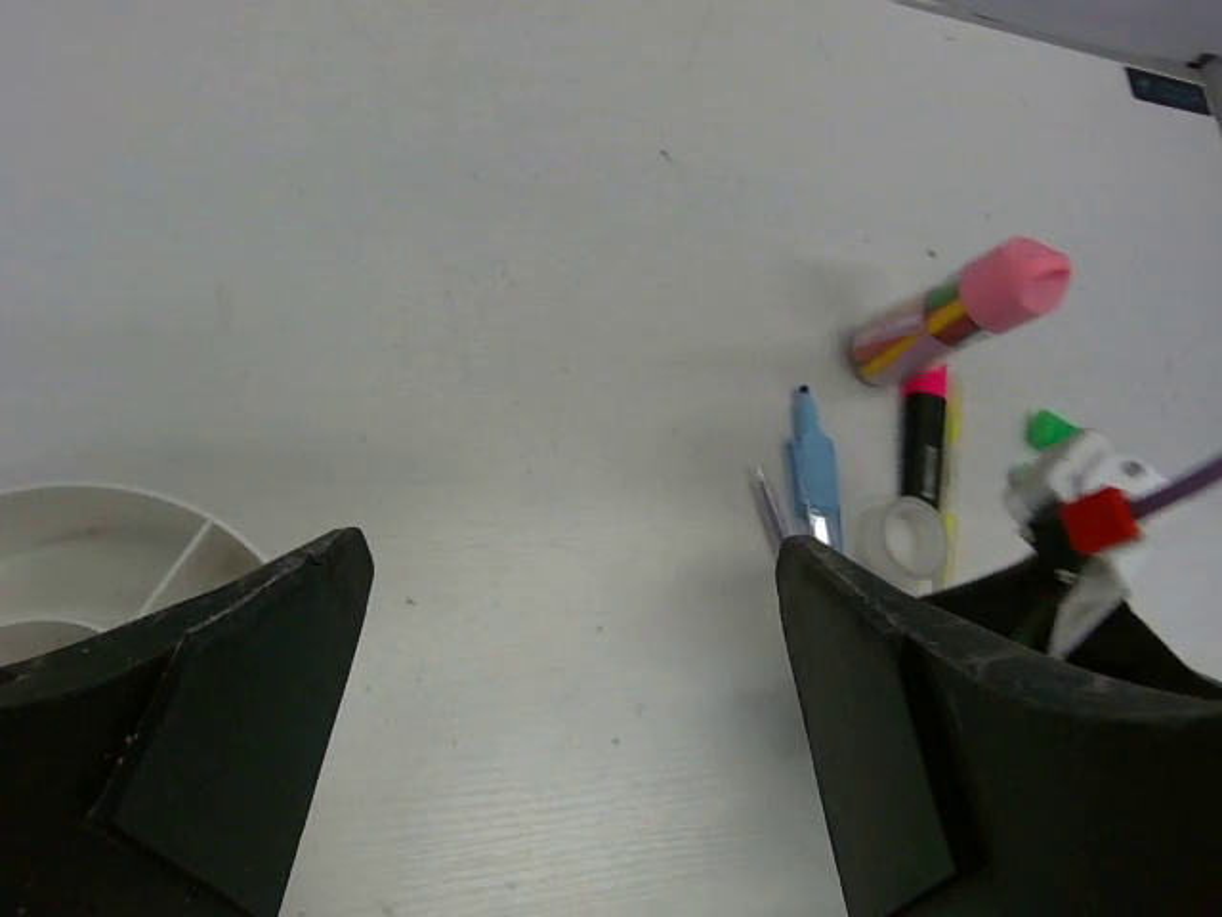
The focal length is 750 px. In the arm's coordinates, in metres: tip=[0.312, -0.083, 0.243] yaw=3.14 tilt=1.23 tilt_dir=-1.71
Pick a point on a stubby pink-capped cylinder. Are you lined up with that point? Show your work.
Stubby pink-capped cylinder: at (1016, 281)
Spot straight below the gripper: (416, 641)
Gap right in the image ≈ 0.256 m
Gap up in the image ≈ 0.168 m
Image right, in the arm's axes = (cos(yaw), sin(yaw)) = (cos(3.14), sin(3.14)) = (-1.000, 0.002)
Image up, in the arm's axes = (-sin(yaw), cos(yaw)) = (-0.002, -1.000)
Move = gap right × image right + gap up × image up = 0.256 × (-1.000, 0.002) + 0.168 × (-0.002, -1.000) = (-0.256, -0.167) m
Target = tip + move = (0.312, -0.083) + (-0.256, -0.167) = (0.056, -0.250) m
Length of the move = √((-0.256)² + (-0.167)²) = 0.306 m
Lined up (within 0.02 m)? 0.306 ≥ 0.02, so no
